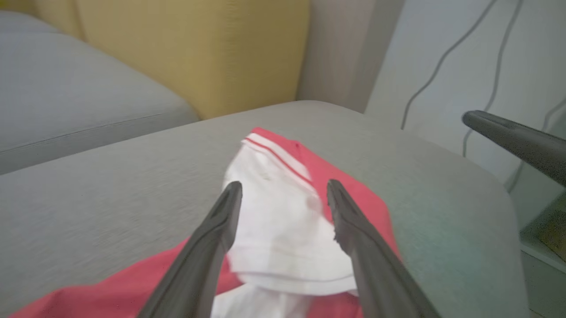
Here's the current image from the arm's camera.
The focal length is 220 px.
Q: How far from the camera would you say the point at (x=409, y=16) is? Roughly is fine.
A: 63 cm
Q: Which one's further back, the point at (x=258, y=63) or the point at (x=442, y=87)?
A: the point at (x=442, y=87)
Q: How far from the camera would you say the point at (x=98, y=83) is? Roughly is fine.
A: 47 cm
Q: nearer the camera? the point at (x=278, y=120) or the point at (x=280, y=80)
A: the point at (x=278, y=120)
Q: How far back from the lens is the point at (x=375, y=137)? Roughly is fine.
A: 42 cm
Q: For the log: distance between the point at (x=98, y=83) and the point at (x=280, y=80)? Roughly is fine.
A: 44 cm
